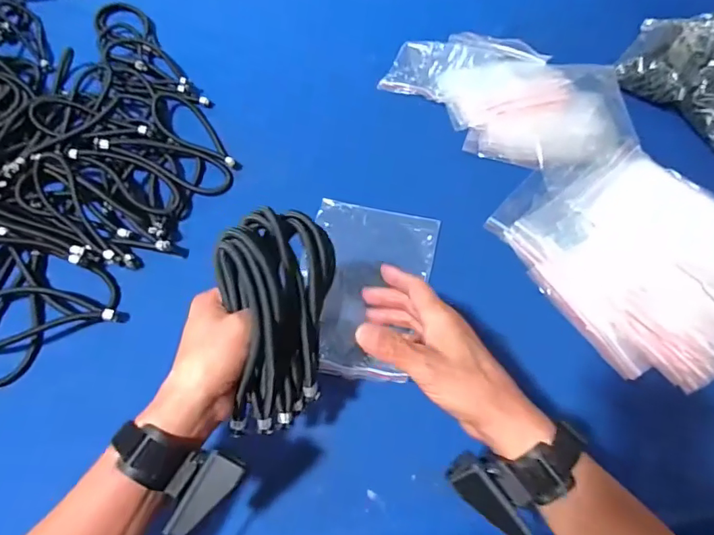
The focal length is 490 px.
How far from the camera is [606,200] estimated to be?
2.121 ft

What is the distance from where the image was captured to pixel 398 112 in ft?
2.482

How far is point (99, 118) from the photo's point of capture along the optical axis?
70.3 centimetres

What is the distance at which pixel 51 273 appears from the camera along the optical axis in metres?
0.598

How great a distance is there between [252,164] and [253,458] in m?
0.396

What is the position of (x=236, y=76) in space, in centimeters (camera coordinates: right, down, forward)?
(-20.0, -31.5, 80.7)

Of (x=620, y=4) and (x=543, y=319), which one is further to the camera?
(x=620, y=4)

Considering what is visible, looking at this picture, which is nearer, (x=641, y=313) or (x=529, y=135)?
(x=641, y=313)

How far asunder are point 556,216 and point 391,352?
0.395m

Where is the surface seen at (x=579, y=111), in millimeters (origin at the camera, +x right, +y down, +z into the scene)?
(326, -228, 715)

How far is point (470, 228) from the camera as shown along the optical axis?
2.091 feet

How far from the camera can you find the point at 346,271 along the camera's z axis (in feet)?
1.930

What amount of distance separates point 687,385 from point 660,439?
6.6cm

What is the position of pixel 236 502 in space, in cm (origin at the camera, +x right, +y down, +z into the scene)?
(-11.3, 22.2, 46.1)

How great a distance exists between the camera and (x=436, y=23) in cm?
134.3

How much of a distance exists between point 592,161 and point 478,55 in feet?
0.841

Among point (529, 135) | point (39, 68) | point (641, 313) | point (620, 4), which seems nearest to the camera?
point (641, 313)

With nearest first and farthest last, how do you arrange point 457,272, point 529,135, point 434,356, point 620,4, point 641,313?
1. point 434,356
2. point 641,313
3. point 457,272
4. point 529,135
5. point 620,4

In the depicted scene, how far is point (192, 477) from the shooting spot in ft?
1.186

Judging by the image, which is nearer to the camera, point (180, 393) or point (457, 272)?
point (180, 393)

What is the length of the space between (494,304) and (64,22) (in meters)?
0.898

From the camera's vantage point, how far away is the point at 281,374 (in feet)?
1.364

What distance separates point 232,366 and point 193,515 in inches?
4.34
